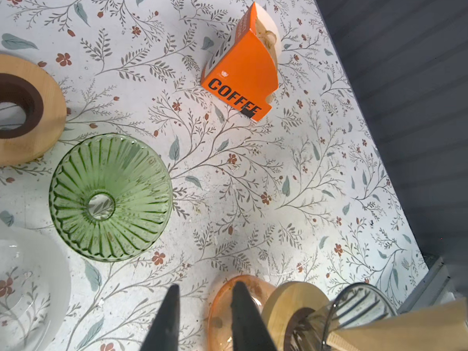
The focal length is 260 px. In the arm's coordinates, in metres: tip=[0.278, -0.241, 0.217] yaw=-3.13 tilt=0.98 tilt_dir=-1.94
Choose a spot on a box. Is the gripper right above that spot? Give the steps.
Box: at (238, 76)
Spot straight below the gripper: (101, 283)
Offset right in the picture ~ 0.132 m
Offset up in the picture ~ 0.238 m
Picture right, in the arm's axes = (cos(yaw), sin(yaw)) = (cos(-3.13), sin(-3.13)) = (-1.000, -0.012)
Picture up, in the arm's axes = (-sin(yaw), cos(yaw)) = (0.012, -1.000)
Move = offset right * picture right + offset up * picture up = 0.132 * (-1.000, -0.012) + 0.238 * (0.012, -1.000) = (-0.129, -0.240) m
New position = tip + move = (0.278, -0.241) + (-0.129, -0.240) = (0.149, -0.481) m
Distance to move = sqrt((-0.129)**2 + (-0.240)**2) = 0.272 m
Lined up (within 0.02 m)? 0.272 >= 0.02, so no
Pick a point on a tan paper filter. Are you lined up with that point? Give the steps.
Tan paper filter: at (421, 345)
Spot straight below the gripper: (101, 283)
Offset right in the picture ~ 0.154 m
Offset up in the picture ~ -0.030 m
Picture right, in the arm's axes = (cos(yaw), sin(yaw)) = (cos(-3.13), sin(-3.13)) = (-1.000, -0.012)
Picture up, in the arm's axes = (-sin(yaw), cos(yaw)) = (0.012, -1.000)
Move = offset right * picture right + offset up * picture up = 0.154 * (-1.000, -0.012) + (-0.030) * (0.012, -1.000) = (-0.154, 0.028) m
New position = tip + move = (0.278, -0.241) + (-0.154, 0.028) = (0.124, -0.213) m
Distance to move = sqrt((-0.154)**2 + 0.028**2) = 0.157 m
Lined up (within 0.02 m)? 0.157 >= 0.02, so no
